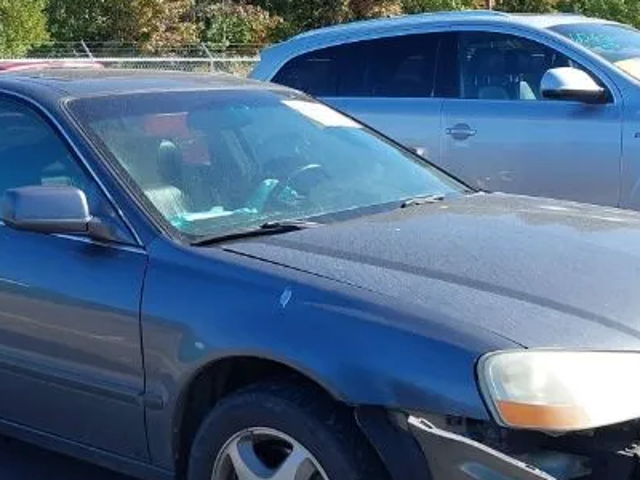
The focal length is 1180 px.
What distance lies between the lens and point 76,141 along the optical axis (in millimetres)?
4138

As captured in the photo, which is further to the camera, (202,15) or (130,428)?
(202,15)

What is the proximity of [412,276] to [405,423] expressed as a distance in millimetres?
515

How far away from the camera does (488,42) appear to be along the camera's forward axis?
7805 mm

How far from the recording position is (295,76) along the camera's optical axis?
850 centimetres

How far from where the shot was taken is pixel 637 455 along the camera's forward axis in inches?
117

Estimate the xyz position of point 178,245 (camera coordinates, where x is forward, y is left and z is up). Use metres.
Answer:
(3.75, 0.45, -0.02)

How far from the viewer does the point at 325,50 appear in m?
8.40

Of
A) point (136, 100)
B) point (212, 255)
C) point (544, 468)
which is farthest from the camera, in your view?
point (136, 100)

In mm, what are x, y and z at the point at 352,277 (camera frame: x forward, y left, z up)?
(3406, -95, -109)

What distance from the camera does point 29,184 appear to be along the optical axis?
4.31 meters

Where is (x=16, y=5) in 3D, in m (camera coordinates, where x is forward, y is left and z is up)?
(27.91, 7.10, 5.48)

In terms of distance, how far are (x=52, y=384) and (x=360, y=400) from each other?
53.9 inches

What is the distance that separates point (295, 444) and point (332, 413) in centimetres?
15

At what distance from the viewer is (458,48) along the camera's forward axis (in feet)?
26.0

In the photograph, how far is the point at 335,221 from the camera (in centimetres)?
404

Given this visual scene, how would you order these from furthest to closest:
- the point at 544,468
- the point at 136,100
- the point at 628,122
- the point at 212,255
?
the point at 628,122, the point at 136,100, the point at 212,255, the point at 544,468

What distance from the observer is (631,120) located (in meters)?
7.13

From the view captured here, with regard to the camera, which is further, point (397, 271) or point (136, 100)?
point (136, 100)

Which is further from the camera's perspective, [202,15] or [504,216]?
[202,15]

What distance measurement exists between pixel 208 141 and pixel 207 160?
111mm

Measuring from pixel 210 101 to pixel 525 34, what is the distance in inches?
142

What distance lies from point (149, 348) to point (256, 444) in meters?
0.49
